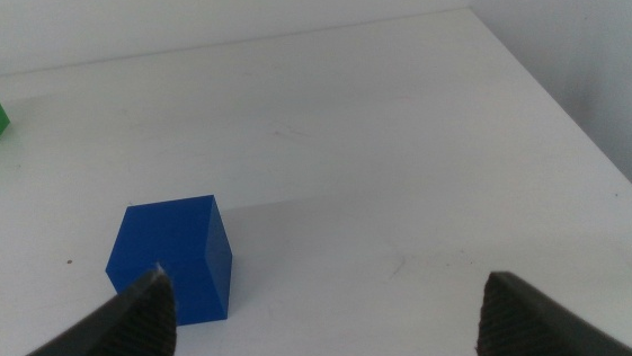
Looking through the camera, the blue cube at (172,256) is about 24.8 centimeters away.
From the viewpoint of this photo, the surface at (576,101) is 66.6 centimeters away.
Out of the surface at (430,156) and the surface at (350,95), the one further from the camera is the surface at (350,95).
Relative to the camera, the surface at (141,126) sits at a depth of 47.2 centimeters.
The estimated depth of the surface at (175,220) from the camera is 27.0 centimeters.
